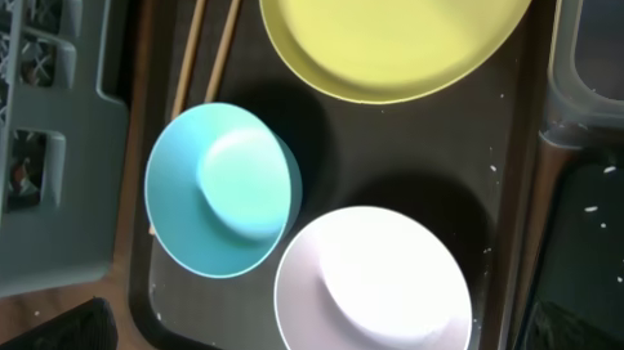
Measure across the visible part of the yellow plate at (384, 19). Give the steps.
Real size: about 16.3 cm
Opposite edges: (266, 29), (513, 29)
Size in pixels = 513 - 266 = 247 px
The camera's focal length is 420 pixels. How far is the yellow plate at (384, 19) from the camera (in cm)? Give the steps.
Depth = focal length * real size / size in pixels = 420 * 16.3 / 247 = 27.7 cm
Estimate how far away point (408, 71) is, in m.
0.279
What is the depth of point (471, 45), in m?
0.263
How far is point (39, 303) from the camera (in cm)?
42.6
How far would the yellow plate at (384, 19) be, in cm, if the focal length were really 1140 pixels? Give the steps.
Depth = focal length * real size / size in pixels = 1140 * 16.3 / 247 = 75.2 cm
